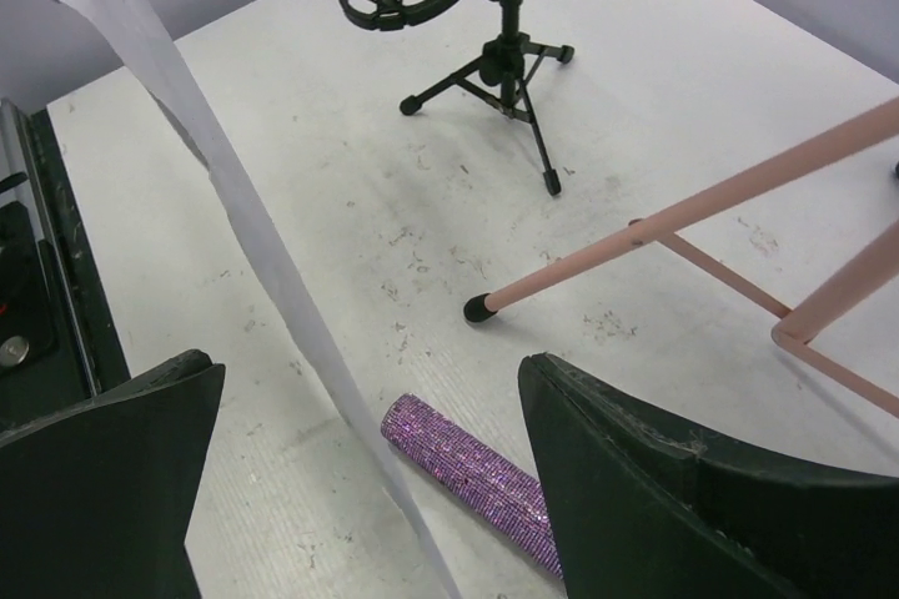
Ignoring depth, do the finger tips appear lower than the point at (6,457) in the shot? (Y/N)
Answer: N.
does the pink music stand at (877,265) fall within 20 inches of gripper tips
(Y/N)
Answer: Y.
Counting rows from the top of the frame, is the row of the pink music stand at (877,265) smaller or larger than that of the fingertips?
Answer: Smaller.
